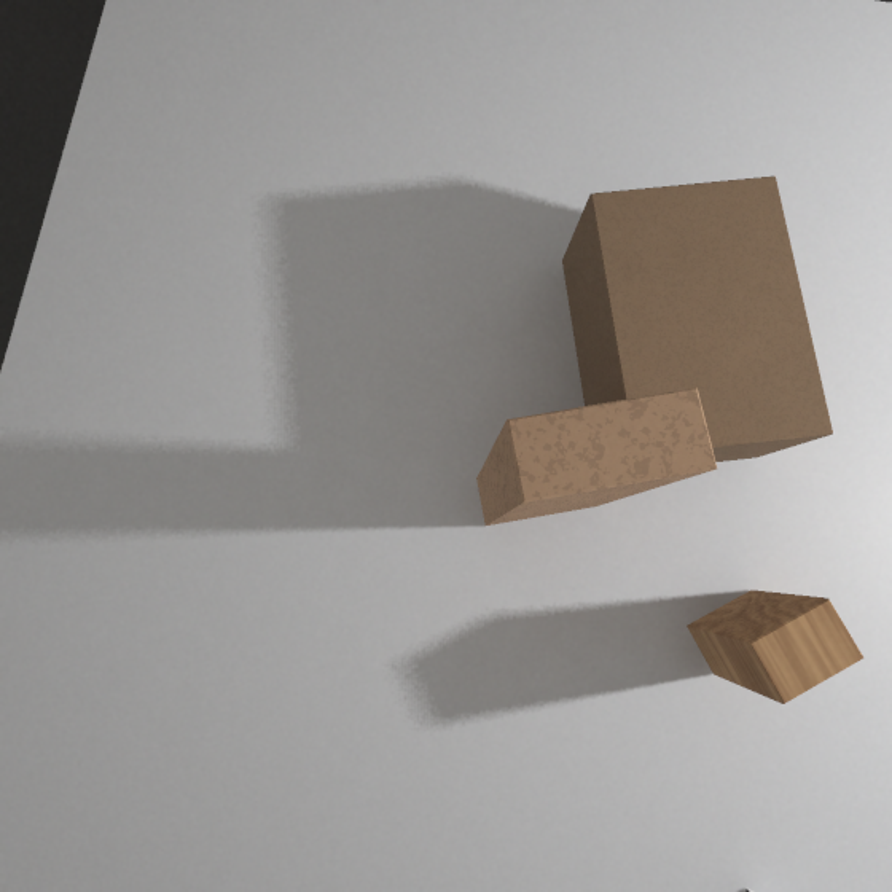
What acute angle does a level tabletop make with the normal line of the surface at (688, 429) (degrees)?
90
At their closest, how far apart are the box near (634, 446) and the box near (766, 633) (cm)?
9.5
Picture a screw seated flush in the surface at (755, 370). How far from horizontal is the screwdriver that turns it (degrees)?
90
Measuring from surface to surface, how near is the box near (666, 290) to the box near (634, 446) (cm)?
0.4
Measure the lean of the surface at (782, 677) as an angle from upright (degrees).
89
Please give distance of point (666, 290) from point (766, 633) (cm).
19.4
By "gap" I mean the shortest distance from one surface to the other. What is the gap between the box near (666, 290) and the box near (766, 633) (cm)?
8.6
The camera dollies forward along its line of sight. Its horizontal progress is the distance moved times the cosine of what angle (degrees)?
80
